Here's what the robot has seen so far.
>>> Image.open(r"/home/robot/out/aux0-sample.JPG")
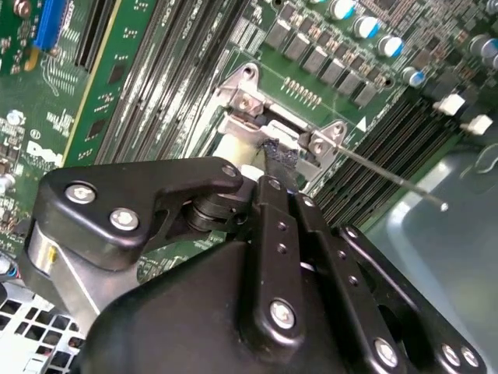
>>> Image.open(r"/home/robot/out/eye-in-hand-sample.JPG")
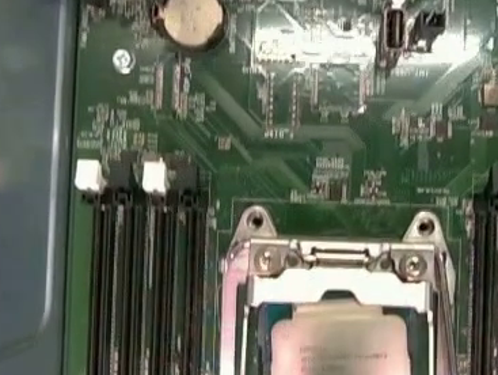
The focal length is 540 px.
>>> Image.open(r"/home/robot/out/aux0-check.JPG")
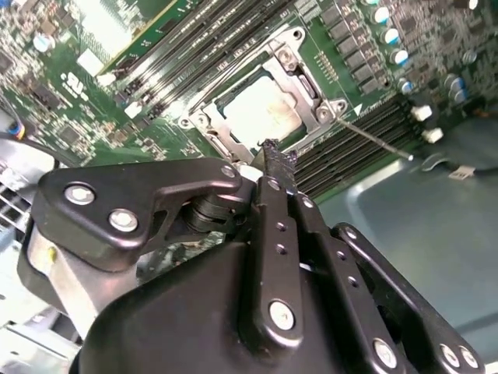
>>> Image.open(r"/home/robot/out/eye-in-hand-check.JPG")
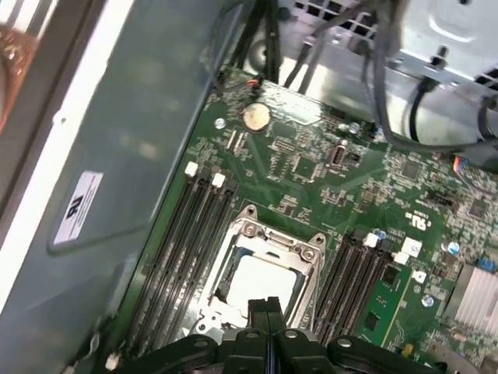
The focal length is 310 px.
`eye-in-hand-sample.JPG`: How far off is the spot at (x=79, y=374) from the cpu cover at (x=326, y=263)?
around 8.9 centimetres
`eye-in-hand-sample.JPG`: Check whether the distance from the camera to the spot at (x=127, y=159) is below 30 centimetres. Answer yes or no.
yes
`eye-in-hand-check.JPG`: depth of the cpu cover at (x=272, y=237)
around 22.5 centimetres
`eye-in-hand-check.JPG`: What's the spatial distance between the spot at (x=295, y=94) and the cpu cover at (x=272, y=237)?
around 10.8 centimetres
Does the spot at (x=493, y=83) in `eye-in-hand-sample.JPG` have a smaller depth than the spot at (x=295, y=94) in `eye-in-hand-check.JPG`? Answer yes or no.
yes
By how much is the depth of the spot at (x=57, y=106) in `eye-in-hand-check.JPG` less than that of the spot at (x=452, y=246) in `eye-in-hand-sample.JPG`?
8.8 centimetres
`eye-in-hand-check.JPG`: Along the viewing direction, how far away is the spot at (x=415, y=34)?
around 15.1 centimetres
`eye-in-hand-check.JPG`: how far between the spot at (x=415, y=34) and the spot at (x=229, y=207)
around 15.4 centimetres
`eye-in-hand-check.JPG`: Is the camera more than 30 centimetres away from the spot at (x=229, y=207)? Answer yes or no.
no
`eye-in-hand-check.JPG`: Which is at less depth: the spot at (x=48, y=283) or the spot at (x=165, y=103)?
the spot at (x=48, y=283)
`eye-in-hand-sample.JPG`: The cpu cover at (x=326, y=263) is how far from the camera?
around 16.9 centimetres
